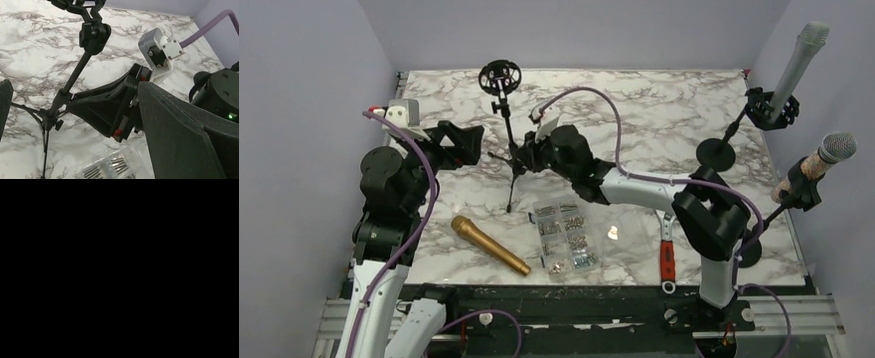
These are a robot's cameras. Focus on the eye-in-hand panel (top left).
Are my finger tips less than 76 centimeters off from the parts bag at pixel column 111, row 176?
Yes.
